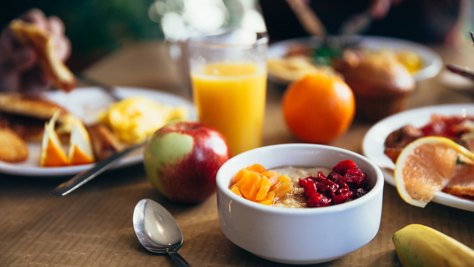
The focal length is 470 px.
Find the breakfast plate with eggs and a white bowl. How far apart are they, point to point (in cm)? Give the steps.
Breakfast plate with eggs: at (311, 59), depth ≈ 76.6 cm
White bowl: at (293, 222), depth ≈ 31.6 cm
Difference in the image plane ≈ 19.8 cm
Depth difference = 76.6 − 31.6 = 45.0 cm
Distance = √(difference in the image plane² + depth difference²) = √(19.8² + 45.0²) = 49.2 cm
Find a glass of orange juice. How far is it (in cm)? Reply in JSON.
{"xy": [231, 83], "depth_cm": 47.3}
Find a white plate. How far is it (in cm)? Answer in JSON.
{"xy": [367, 42], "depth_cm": 84.7}
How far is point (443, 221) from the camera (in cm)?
38.0
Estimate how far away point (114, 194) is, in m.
0.432
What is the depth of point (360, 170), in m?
0.357
